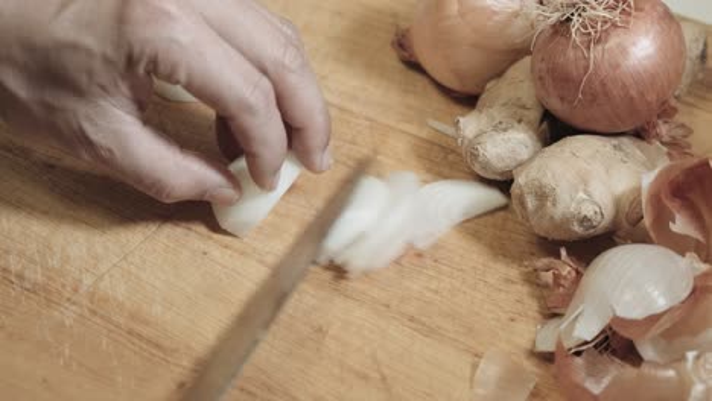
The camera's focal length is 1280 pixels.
(1) Do you know how wide the ginger root located at (584, 186) is, in centimeters? Tell me briefly.
Solution: Edge to edge, the ginger root located at (584, 186) spans 4.5cm.
(2) Find the true width of the light brown peel located at (559, 280). (in centimeters) Answer in a sentence.
Solution: The width across the light brown peel located at (559, 280) works out to 1.9cm.
(3) Q: distance between the ginger root located at (584, 186) and the light brown peel located at (559, 280), in centimeters? Answer in a sentence.
Solution: The straight-line distance between the ginger root located at (584, 186) and the light brown peel located at (559, 280) is 4.3cm.
